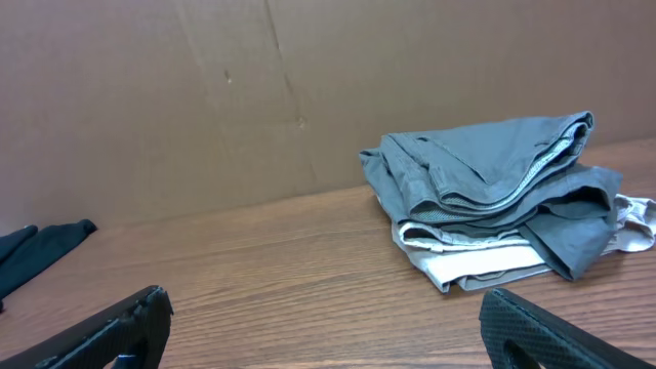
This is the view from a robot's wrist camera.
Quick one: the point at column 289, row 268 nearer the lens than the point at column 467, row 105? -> Yes.
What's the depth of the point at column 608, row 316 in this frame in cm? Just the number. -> 28.4
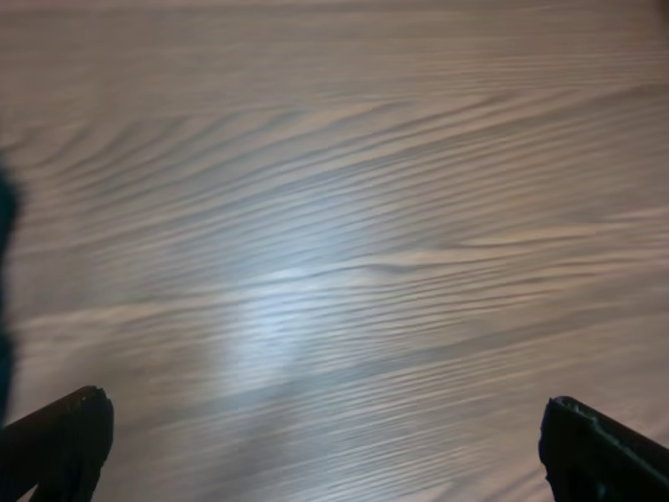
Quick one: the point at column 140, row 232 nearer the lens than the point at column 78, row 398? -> No.
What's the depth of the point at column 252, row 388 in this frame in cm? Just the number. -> 29.2
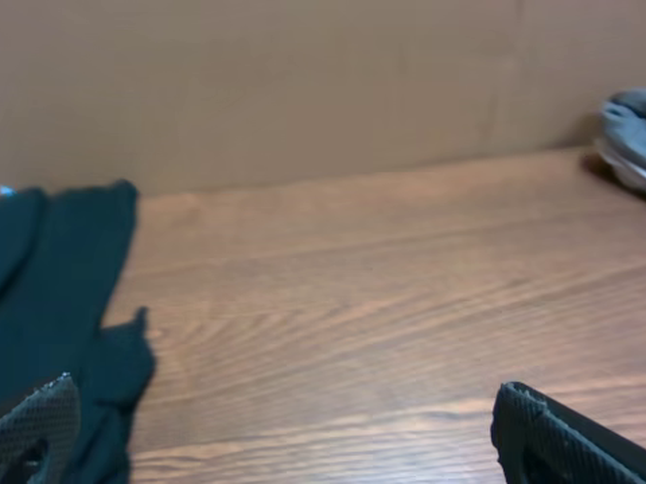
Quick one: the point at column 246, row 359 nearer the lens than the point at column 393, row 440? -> No.
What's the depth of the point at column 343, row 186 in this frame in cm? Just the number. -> 61.5
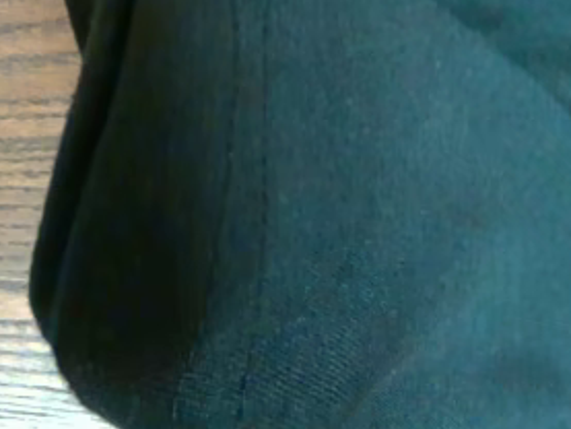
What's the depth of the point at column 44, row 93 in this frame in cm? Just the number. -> 19.0
